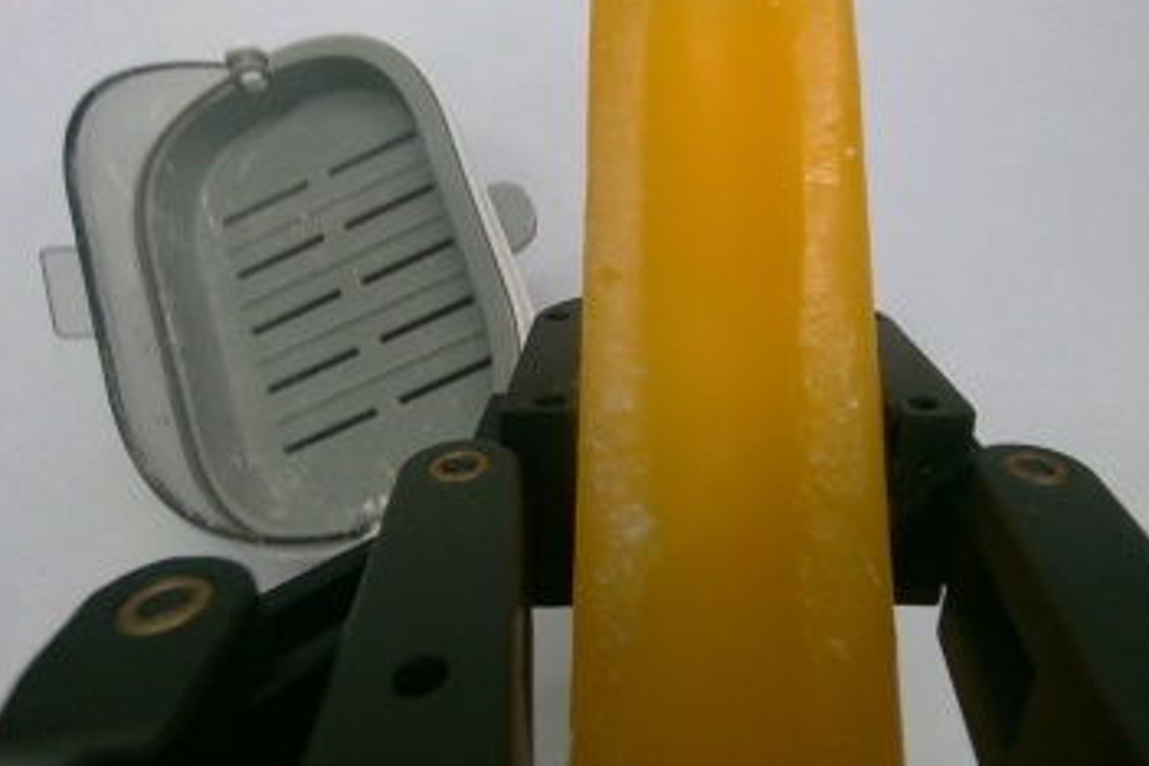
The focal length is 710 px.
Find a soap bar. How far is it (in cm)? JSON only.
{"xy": [728, 309], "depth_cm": 7.5}
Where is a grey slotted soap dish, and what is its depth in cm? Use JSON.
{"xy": [302, 289], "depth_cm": 17.8}
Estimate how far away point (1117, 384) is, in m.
0.232
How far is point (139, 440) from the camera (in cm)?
13.9
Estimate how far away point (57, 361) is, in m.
0.196
